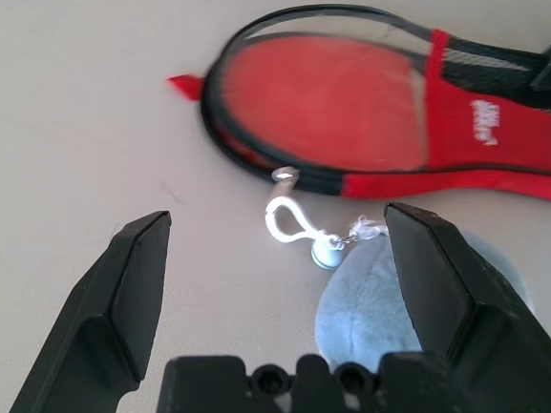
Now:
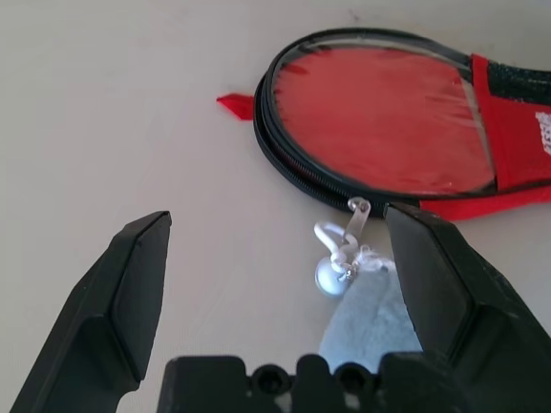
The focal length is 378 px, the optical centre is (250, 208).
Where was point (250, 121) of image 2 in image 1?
[198, 101]
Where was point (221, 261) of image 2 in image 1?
hidden
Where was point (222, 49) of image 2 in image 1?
[181, 32]
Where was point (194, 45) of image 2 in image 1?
[154, 27]
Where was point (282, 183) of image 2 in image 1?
[220, 162]
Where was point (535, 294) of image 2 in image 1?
hidden
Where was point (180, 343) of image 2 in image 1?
hidden
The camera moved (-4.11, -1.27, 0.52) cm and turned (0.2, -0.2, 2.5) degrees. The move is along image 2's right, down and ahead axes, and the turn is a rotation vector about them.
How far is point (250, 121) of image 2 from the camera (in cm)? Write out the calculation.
Same point in image 1: (198, 101)
Lens distortion: small
Without the rotation = (198, 101) rotated by (-0.2, 0.2, -2.5) degrees = (195, 105)
Disparity in x = 195 - 250 = -55 px
Pixels from centre = 195 - 250 = -55 px
Depth = (focal length * move right - pixels from centre * move ahead) / disparity = (378 * (-4.11) - (-55) * 0.52) / (-55) = (-1553.58 - (-28.6)) / (-55) = -1524.98 / (-55) = 27.7 cm
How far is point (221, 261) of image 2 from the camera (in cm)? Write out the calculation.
Same point in image 1: hidden, so can't triangulate
Depth ≈ 21.2 cm
